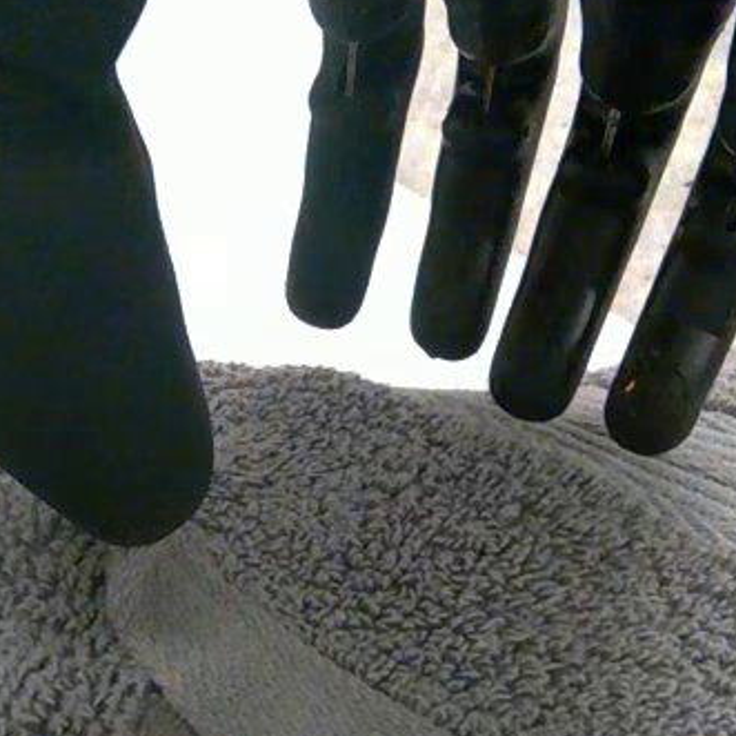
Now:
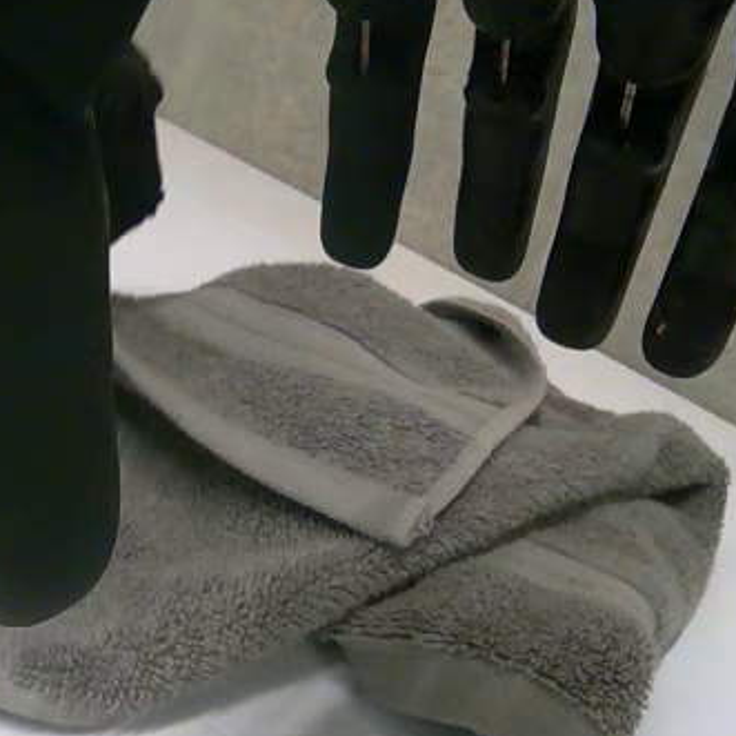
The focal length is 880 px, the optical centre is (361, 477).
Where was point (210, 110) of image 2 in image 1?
hidden
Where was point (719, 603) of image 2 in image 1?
out of view
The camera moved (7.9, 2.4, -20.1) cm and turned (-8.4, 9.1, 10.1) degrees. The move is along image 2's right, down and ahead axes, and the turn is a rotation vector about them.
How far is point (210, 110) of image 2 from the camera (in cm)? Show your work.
Same point in image 1: hidden, so can't triangulate
Depth: about 87.7 cm
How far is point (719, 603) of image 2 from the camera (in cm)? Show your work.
Same point in image 1: out of view, so can't triangulate
Depth: about 40.5 cm
